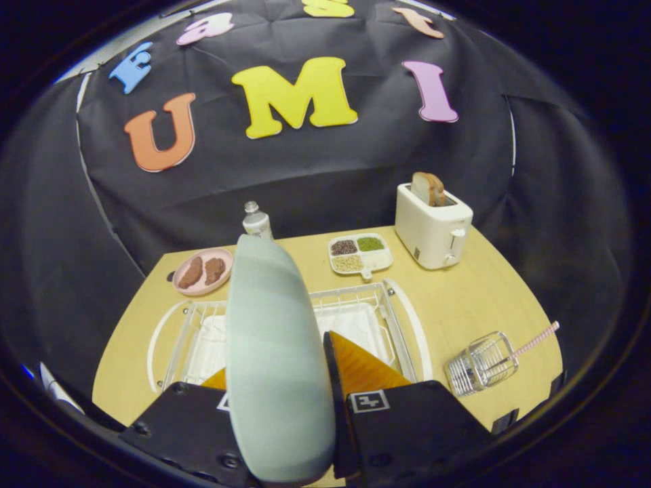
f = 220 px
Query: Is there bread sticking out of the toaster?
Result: Yes, there is.
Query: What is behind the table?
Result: A black cloth backdrop with colorful letters on it hangs behind the table.
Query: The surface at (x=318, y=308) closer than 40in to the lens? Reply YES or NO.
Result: YES.
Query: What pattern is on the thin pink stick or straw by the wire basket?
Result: Pink and white stripes
